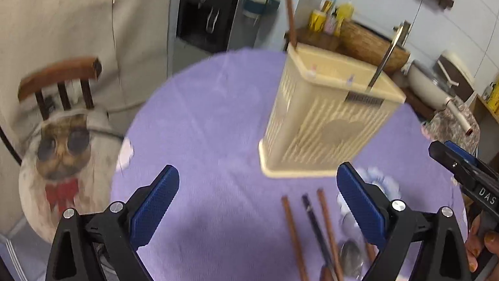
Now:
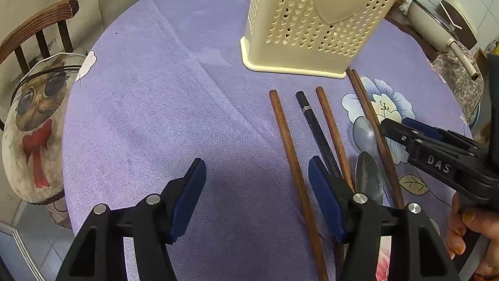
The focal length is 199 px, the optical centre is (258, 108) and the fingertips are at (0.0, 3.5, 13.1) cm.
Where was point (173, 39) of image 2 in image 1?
[201, 141]
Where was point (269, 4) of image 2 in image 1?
[288, 137]
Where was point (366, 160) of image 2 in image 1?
[350, 244]
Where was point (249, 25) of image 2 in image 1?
[267, 136]
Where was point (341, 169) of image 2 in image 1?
[331, 251]
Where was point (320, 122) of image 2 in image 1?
[318, 218]
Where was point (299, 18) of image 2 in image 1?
[309, 145]
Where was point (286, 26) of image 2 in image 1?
[299, 150]
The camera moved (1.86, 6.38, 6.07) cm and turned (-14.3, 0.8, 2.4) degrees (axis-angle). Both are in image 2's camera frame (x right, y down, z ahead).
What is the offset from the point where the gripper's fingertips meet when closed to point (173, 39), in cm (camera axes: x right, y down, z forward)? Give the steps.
In image 1: (201, 141)
Lens distortion: too large to triangulate
Estimated depth: about 21.0 cm
Right of the camera: about -10.1 cm
Down from the camera: about -8.2 cm
From the fingertips = (right, down, depth) - fingertips = (-10.1, -8.2, 21.0) - (0.0, 3.5, 13.1) = (-10.1, -11.7, 7.9) cm
Between the fingers? no
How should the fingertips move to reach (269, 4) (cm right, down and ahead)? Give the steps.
In image 1: (288, 137)
Lens distortion: too large to triangulate
Estimated depth: about 14.8 cm
Right of the camera: about 0.9 cm
Down from the camera: about -8.5 cm
From the fingertips = (right, down, depth) - fingertips = (0.9, -8.5, 14.8) - (0.0, 3.5, 13.1) = (0.9, -12.0, 1.7) cm
Between the fingers? no
